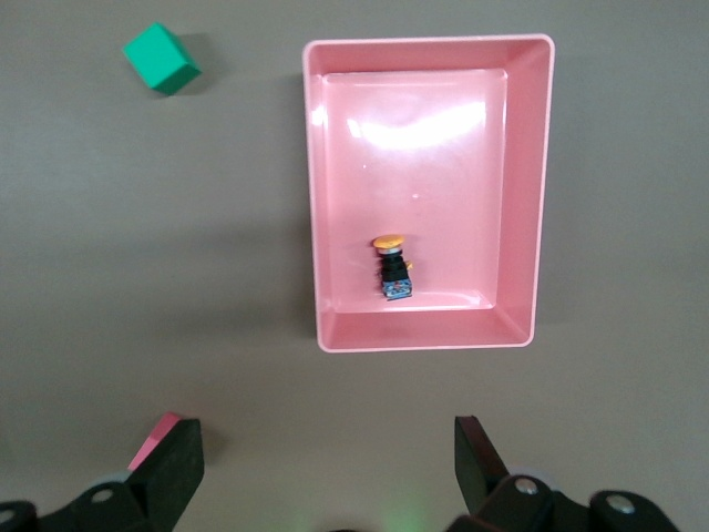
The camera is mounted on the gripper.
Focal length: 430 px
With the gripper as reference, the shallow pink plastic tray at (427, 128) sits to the right.
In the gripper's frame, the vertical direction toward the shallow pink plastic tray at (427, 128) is up.
